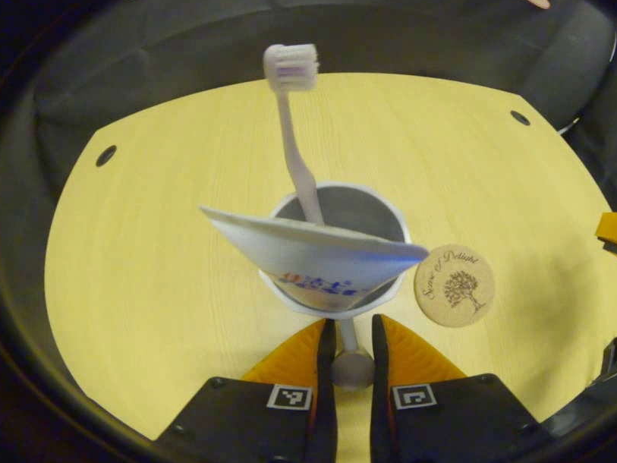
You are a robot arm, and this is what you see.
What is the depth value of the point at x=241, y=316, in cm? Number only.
20.5
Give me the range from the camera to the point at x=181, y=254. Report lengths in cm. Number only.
23.5
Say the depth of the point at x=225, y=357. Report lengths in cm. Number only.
18.6
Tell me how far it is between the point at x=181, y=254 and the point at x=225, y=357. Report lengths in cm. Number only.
12.7
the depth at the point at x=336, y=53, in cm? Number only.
36.1
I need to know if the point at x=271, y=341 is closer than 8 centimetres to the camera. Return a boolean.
False
